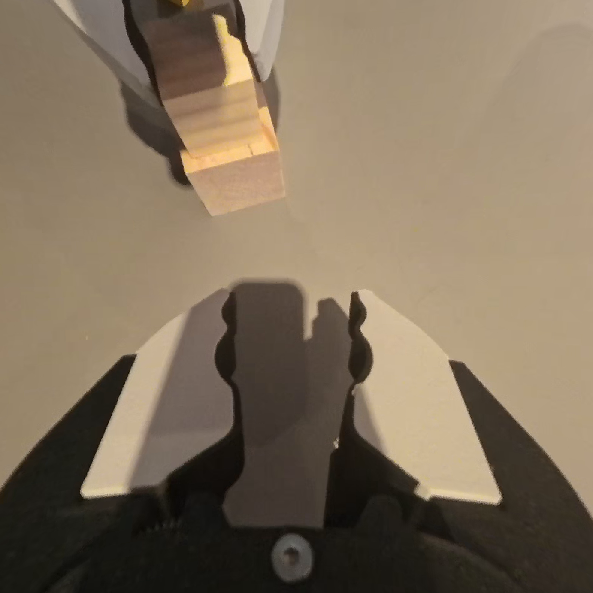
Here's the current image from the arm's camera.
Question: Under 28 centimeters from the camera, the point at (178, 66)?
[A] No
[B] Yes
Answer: [B] Yes

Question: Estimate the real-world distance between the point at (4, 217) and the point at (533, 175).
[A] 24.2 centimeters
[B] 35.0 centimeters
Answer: [B] 35.0 centimeters

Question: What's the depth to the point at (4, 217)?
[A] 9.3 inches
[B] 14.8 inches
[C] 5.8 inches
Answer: [A] 9.3 inches

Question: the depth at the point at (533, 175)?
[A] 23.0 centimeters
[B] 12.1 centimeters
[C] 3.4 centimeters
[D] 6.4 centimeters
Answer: [A] 23.0 centimeters

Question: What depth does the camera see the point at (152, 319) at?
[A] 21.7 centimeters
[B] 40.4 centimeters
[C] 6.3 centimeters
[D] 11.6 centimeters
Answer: [A] 21.7 centimeters

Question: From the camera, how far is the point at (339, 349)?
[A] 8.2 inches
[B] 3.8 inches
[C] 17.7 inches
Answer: [A] 8.2 inches

